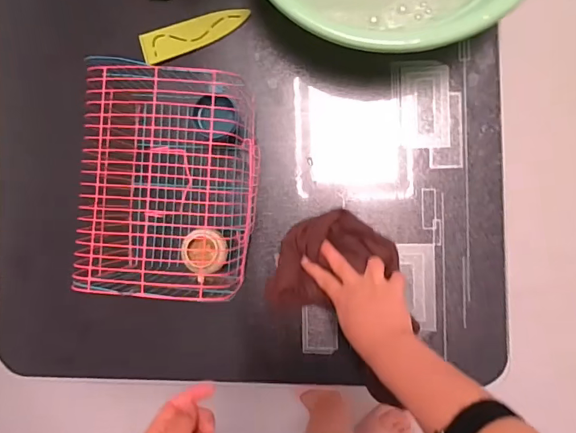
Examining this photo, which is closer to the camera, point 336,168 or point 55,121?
point 336,168

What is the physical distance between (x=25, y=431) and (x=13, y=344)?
92.1 centimetres

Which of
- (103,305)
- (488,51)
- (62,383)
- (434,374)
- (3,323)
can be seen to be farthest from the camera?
(62,383)

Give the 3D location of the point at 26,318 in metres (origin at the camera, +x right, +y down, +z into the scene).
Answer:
(-0.390, 0.151, 0.643)

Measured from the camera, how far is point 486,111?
0.562m

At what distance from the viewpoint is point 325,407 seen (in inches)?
36.30

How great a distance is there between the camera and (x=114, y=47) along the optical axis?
680 millimetres

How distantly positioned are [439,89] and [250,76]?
9.62 inches

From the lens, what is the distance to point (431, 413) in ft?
1.242

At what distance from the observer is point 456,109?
1.856ft

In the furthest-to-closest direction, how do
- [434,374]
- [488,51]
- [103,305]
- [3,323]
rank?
[103,305], [3,323], [488,51], [434,374]

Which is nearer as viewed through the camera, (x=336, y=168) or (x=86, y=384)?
(x=336, y=168)

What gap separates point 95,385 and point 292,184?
1309 millimetres

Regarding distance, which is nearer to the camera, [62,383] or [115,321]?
[115,321]

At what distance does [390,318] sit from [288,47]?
0.365 meters

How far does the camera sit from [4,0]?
602 mm

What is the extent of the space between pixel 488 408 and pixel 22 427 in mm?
1431

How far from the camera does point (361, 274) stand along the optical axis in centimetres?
54.2

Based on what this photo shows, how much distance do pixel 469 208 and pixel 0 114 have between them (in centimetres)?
65.9

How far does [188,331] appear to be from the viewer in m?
0.793

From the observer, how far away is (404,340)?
17.37 inches

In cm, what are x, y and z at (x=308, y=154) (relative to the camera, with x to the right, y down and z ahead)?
(2.7, -8.4, 57.8)

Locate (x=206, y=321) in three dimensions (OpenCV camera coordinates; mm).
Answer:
(-149, 189, 802)
